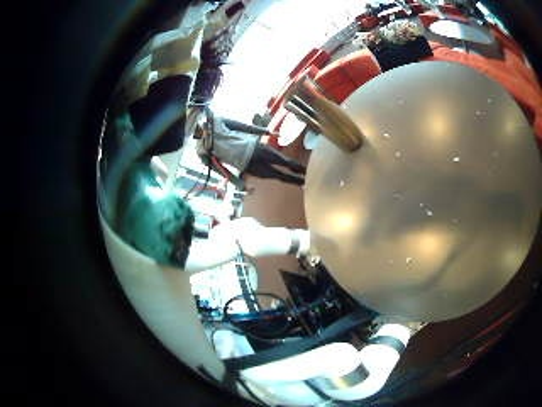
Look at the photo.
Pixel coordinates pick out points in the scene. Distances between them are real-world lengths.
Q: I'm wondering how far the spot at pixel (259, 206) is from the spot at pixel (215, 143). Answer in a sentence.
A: From the spot at pixel (215, 143) to the spot at pixel (259, 206) it is 2.23 m.
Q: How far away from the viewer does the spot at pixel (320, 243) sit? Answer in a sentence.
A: The z-distance from the camera to the spot at pixel (320, 243) is 0.42 m.
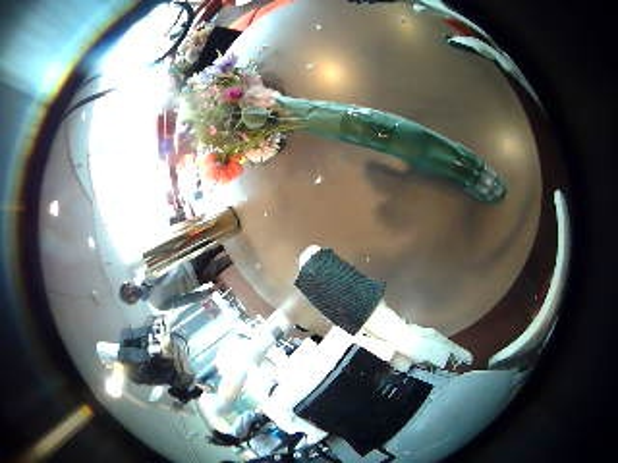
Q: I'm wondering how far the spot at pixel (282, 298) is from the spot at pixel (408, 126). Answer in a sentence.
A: From the spot at pixel (408, 126) to the spot at pixel (282, 298) it is 0.50 m.
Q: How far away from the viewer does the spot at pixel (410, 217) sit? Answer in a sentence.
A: The z-distance from the camera to the spot at pixel (410, 217) is 0.15 m.
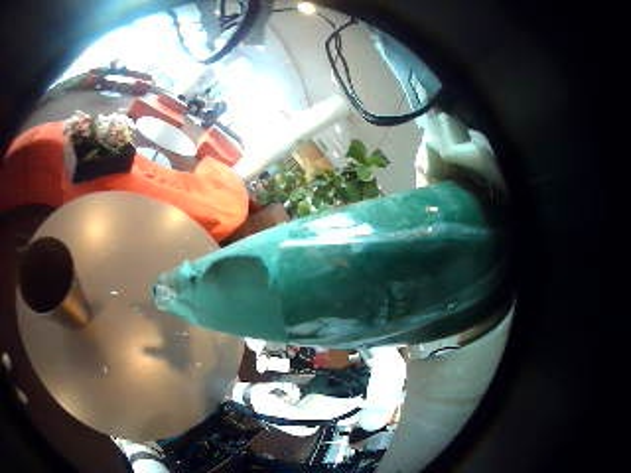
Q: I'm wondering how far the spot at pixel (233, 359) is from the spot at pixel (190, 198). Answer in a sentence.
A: From the spot at pixel (190, 198) to the spot at pixel (233, 359) it is 1.02 m.
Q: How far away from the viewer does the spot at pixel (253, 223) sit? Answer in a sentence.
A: The z-distance from the camera to the spot at pixel (253, 223) is 3.00 m.
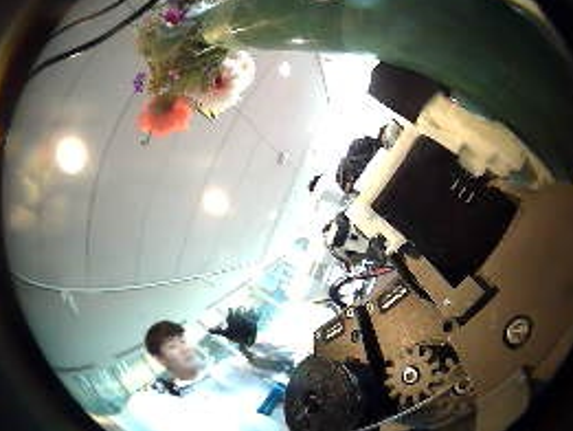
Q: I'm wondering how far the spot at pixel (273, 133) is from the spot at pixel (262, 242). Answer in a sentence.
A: From the spot at pixel (262, 242) to the spot at pixel (273, 133) it is 2.21 m.
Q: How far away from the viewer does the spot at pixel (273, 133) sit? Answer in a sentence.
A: The z-distance from the camera to the spot at pixel (273, 133) is 2.56 m.
